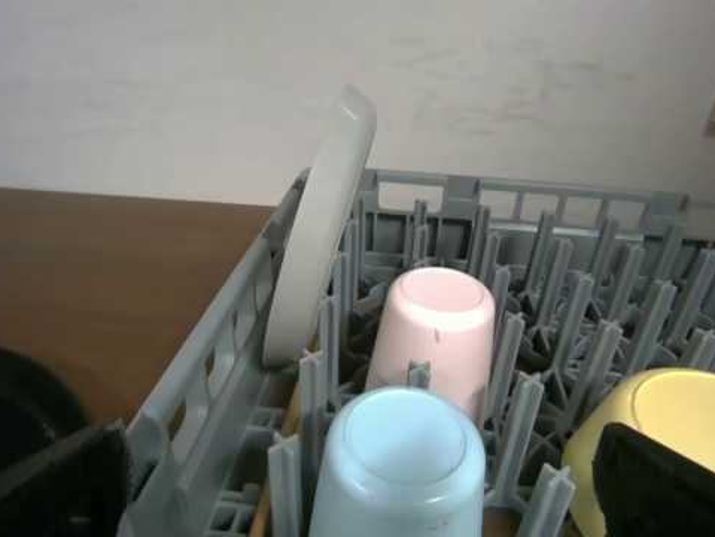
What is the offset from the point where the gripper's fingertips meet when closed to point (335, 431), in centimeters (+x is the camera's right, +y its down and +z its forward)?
(-0.8, 2.5, 8.1)

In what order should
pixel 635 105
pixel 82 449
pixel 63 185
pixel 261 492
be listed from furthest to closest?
pixel 63 185, pixel 635 105, pixel 261 492, pixel 82 449

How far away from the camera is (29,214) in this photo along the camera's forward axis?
1.954ft

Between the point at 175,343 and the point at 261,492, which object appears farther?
the point at 175,343

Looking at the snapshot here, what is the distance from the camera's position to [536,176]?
1.969 feet

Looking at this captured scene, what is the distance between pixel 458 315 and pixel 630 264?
222 mm

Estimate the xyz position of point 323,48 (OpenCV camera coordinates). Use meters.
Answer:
(-0.038, -0.253, 0.553)

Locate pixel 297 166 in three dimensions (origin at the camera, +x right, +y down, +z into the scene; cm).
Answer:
(-7.7, -13.1, 62.2)

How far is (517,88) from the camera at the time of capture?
1.816ft

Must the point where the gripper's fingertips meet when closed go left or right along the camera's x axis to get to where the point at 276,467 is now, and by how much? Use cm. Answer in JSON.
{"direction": "left", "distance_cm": 3.2}

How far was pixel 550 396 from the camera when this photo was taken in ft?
1.083

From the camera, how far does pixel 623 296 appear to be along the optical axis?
398 mm

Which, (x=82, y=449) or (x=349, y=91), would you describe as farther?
(x=349, y=91)

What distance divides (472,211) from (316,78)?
254mm

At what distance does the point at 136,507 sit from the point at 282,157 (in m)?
0.497

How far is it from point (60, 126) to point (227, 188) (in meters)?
0.226

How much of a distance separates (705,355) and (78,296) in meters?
0.484

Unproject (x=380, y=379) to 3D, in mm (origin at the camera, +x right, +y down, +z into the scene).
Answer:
(13, 60, 264)

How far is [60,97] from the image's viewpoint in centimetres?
60.4

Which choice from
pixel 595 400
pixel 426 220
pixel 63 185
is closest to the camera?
pixel 595 400

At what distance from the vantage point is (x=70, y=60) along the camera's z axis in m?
0.581

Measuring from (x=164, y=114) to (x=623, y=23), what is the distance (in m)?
0.539

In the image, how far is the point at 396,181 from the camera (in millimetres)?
475

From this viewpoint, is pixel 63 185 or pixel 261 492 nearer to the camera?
pixel 261 492

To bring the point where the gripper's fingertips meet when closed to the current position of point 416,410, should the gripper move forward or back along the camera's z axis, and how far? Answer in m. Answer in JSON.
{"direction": "forward", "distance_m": 0.089}

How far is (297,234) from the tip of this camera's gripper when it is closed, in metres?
0.148

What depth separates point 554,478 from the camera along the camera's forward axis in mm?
179
